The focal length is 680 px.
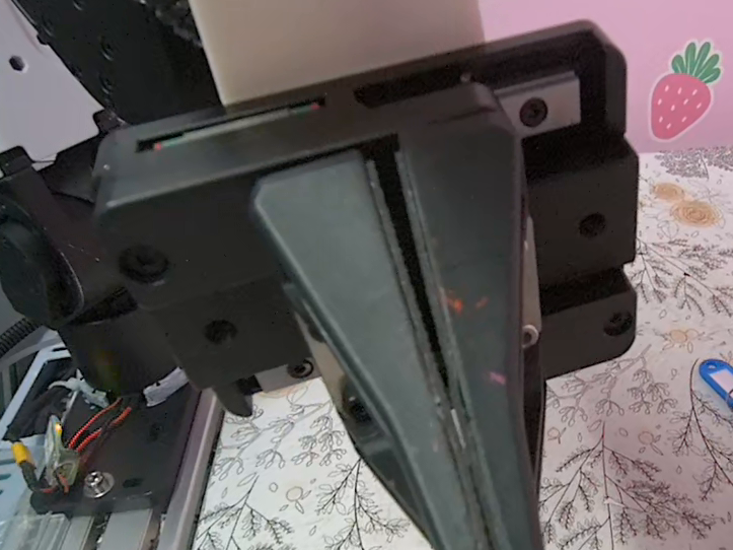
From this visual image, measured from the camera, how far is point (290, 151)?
0.126m

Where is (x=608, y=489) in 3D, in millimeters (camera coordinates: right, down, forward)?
(131, 109, 344)

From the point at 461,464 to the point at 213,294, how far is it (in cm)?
6.8

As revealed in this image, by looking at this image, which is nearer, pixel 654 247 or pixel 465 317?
pixel 465 317

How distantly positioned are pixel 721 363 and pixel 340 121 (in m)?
0.363

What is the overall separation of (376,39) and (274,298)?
0.168 feet

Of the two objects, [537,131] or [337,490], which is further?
[337,490]

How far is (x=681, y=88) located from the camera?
26.35 inches

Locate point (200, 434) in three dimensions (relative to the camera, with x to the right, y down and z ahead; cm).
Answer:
(-9.4, 9.1, 43.2)

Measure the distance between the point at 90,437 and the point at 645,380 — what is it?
33.1 cm

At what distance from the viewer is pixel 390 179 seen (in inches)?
4.95

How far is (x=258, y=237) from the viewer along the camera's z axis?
0.434 ft

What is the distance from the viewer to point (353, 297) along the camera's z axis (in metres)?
0.108

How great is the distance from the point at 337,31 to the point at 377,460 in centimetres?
7.6

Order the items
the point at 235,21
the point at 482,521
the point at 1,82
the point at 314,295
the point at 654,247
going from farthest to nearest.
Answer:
1. the point at 654,247
2. the point at 1,82
3. the point at 235,21
4. the point at 314,295
5. the point at 482,521

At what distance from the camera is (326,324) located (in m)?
0.108

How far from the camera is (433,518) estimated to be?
9.0 cm

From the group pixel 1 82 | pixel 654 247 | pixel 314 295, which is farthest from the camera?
pixel 654 247

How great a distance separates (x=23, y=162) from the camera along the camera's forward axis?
1.194 feet

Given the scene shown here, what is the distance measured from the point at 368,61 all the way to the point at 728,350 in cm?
36.6

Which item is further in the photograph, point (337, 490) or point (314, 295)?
point (337, 490)

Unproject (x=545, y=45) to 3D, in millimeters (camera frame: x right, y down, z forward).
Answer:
(37, -43, 139)

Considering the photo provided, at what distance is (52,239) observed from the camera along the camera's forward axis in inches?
14.77
